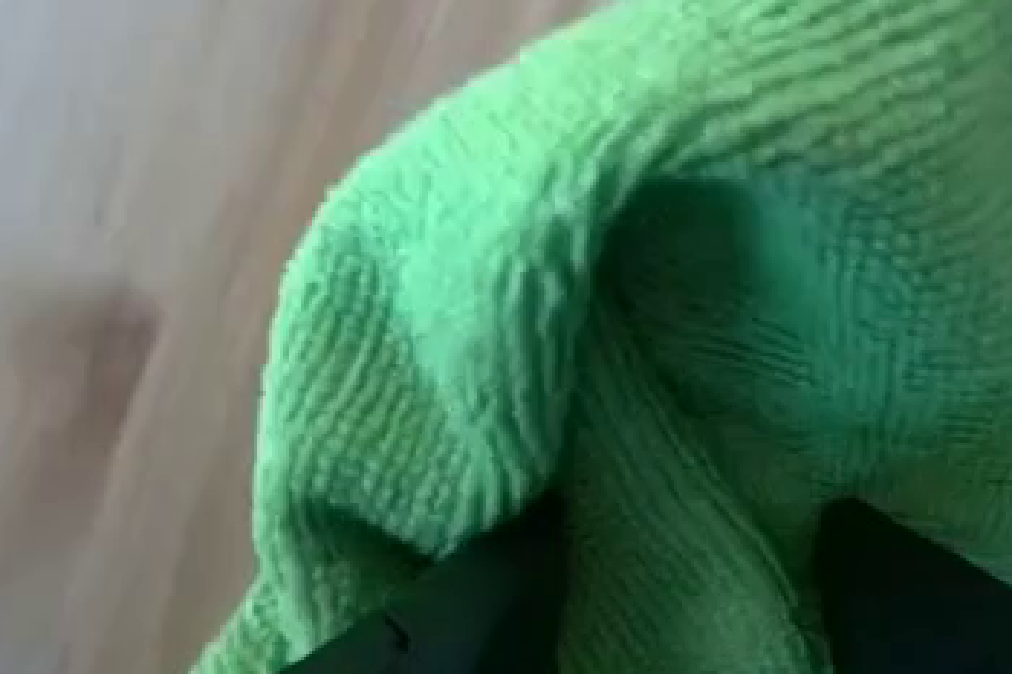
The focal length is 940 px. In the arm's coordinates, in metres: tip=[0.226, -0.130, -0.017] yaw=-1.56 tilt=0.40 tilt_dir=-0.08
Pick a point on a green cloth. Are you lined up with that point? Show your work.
Green cloth: at (996, 221)
Where the gripper would land: (707, 547)
Error right in the image: about 0.024 m
Error up in the image: about 0.033 m
Image right, in the arm's axes = (cos(yaw), sin(yaw)) = (cos(-1.56), sin(-1.56)) = (0.011, -1.000)
Image up, in the arm's axes = (-sin(yaw), cos(yaw)) = (1.000, 0.011)
Move = error right * image right + error up * image up = 0.024 * (0.011, -1.000) + 0.033 * (1.000, 0.011) = (0.033, -0.024) m
Goal = tip + move = (0.226, -0.130) + (0.033, -0.024) = (0.259, -0.154) m
Distance to move = sqrt(0.033^2 + (-0.024)^2) = 0.041 m
Lined up (within 0.02 m)? 0.041 >= 0.02, so no
